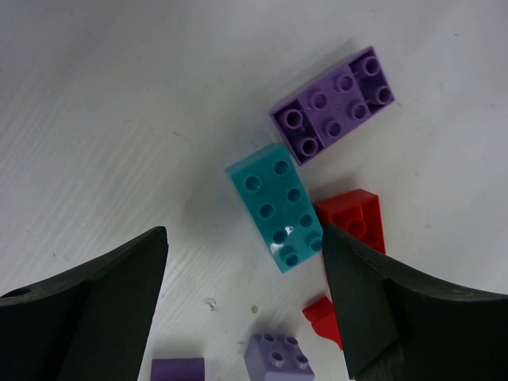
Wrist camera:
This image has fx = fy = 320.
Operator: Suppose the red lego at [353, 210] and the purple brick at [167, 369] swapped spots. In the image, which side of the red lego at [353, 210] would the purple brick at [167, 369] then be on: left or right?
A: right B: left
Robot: A
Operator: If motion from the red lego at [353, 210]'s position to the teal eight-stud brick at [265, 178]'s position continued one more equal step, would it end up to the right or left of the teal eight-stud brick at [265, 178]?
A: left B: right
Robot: A
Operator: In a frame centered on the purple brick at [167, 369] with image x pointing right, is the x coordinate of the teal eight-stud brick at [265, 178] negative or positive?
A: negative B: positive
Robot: B
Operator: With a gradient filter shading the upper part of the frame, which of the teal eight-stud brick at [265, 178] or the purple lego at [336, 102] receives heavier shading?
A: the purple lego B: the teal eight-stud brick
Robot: A
